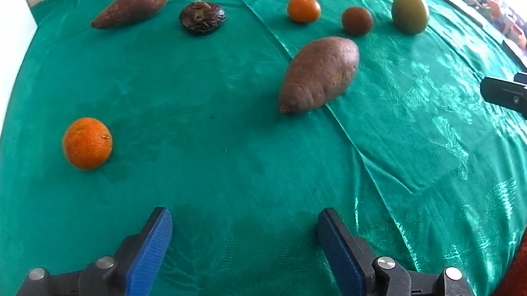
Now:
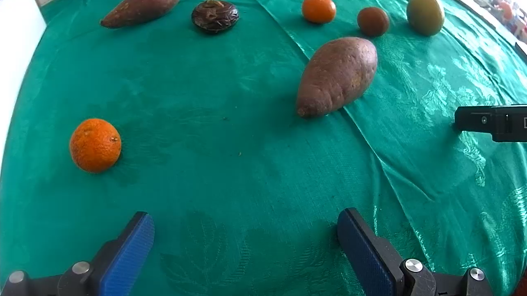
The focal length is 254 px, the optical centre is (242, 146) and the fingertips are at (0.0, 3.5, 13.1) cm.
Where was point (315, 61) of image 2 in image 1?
[297, 61]
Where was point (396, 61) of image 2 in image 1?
[379, 59]
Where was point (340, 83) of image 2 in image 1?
[321, 81]
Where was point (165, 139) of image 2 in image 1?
[153, 137]
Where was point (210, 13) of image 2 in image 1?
[197, 15]
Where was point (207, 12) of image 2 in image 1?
[194, 13]
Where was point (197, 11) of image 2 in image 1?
[184, 13]
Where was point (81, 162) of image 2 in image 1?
[74, 160]
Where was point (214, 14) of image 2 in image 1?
[201, 15]
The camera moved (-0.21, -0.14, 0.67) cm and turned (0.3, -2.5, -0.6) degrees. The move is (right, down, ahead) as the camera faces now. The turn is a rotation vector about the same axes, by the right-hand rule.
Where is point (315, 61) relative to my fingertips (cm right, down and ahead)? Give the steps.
In image 1: (297, 61)
Lens distortion: small
Without the rotation = (297, 61) rotated by (-0.3, 2.5, 0.6) degrees = (310, 62)
Parallax in x = 310 - 315 = -5 px, too small to triangulate
Estimated depth ~ 13.6 cm
Right of the camera ~ 4.3 cm
Down from the camera ~ -4.9 cm
From the fingertips = (right, down, depth) - fingertips = (4.3, -4.9, 13.6) - (0.0, 3.5, 13.1) = (4.3, -8.4, 0.5) cm
Between the fingers? no
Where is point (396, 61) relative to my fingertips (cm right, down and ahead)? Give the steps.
In image 1: (379, 59)
Lens distortion: too large to triangulate
Estimated depth ~ 18.4 cm
Right of the camera ~ 13.6 cm
Down from the camera ~ -7.5 cm
From the fingertips = (right, down, depth) - fingertips = (13.6, -7.5, 18.4) - (0.0, 3.5, 13.1) = (13.6, -11.0, 5.3) cm
Between the fingers? no
